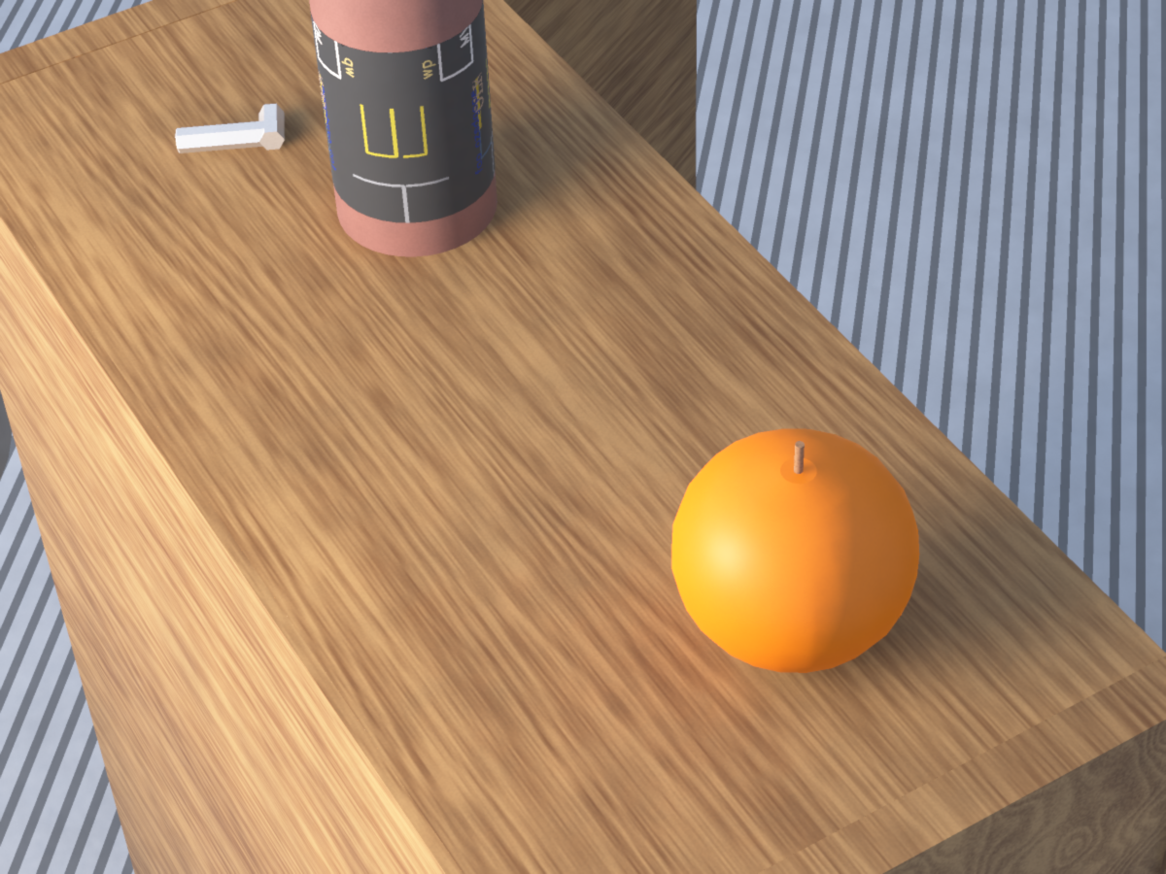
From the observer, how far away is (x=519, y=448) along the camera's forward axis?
0.759m

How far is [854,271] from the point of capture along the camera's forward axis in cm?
190.8

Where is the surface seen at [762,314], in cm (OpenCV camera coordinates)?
(5.9, -4.0, 80.0)

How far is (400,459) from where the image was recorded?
757 millimetres

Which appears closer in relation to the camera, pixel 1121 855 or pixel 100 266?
pixel 1121 855

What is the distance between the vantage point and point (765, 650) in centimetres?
66.3

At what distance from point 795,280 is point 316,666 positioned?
124.2 cm

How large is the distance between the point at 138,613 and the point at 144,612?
1.3cm

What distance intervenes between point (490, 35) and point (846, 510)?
327 millimetres

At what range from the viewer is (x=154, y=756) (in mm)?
1027

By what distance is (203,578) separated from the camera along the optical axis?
78.1cm

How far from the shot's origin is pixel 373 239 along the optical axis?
0.824 metres

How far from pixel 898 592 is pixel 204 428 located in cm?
23.5

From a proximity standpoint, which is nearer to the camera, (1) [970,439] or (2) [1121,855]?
(2) [1121,855]

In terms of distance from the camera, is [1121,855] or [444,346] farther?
[444,346]

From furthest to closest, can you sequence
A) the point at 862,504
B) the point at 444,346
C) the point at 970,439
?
the point at 970,439 → the point at 444,346 → the point at 862,504

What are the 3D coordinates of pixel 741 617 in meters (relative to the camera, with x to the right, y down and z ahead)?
(0.043, 0.049, 0.658)

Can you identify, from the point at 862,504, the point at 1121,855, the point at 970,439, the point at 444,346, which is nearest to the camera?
the point at 862,504

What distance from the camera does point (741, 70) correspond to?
2.096 meters

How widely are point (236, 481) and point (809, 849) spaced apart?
0.219 metres

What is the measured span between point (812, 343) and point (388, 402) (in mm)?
138

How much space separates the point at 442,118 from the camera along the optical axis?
2.585ft

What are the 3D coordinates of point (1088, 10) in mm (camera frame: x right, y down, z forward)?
(444, -375, 2142)
